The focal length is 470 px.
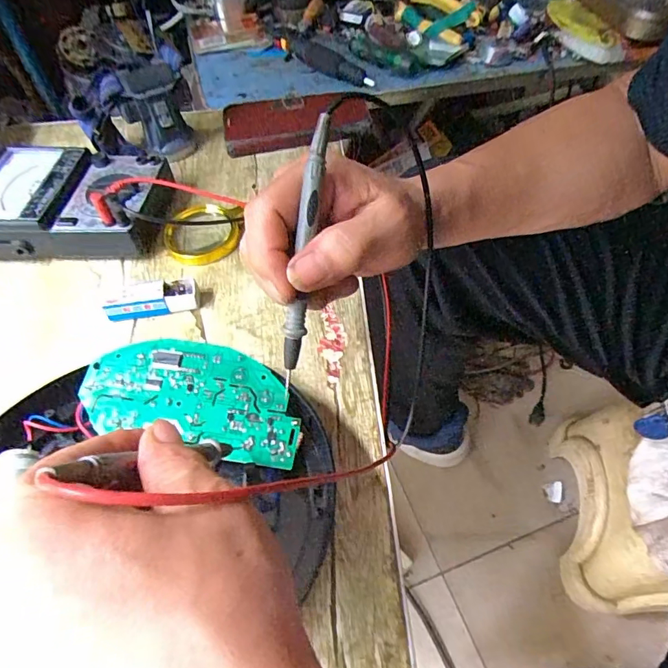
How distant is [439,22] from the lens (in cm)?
67.1

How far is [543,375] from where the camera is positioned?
0.88m

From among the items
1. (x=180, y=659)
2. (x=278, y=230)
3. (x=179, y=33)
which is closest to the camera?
(x=180, y=659)

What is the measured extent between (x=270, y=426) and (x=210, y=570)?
0.17m

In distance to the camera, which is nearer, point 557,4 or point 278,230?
point 278,230

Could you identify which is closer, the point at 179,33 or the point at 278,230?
the point at 278,230

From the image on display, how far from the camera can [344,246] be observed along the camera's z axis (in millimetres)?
229

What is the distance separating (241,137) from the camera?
0.53m

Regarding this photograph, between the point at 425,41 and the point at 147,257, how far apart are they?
0.53m

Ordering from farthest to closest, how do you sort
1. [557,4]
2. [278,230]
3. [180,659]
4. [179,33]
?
[179,33] → [557,4] → [278,230] → [180,659]

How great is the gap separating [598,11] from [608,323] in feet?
1.68

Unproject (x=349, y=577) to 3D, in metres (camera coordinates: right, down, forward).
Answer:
(0.010, 0.145, 0.274)

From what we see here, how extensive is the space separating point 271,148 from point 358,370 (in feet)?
1.02

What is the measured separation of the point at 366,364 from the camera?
14.04 inches

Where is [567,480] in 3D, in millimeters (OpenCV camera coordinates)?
(397, 249, 773)

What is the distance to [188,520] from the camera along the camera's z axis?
0.14 meters

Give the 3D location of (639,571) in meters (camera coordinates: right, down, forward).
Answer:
(0.387, 0.301, 0.570)

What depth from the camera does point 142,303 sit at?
1.260 ft

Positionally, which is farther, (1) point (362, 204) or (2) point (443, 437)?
(2) point (443, 437)

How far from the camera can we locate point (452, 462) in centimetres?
76.5

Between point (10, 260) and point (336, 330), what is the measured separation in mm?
315

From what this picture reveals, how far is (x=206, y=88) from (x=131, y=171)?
0.28 metres

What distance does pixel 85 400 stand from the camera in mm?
305
